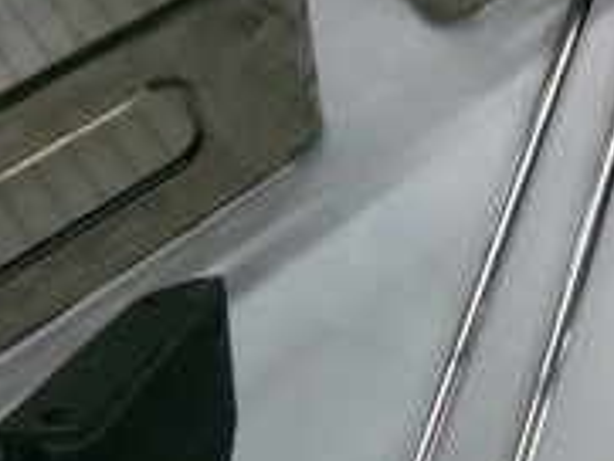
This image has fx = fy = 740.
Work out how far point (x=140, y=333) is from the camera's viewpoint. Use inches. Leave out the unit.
3.4
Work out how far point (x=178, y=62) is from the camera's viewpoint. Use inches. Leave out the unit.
5.8
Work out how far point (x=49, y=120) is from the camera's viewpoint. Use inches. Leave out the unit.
5.5
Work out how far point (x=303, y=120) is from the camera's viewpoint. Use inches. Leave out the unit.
7.6
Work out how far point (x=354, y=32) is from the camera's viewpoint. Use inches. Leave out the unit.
8.8
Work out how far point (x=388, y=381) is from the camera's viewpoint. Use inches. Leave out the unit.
7.2
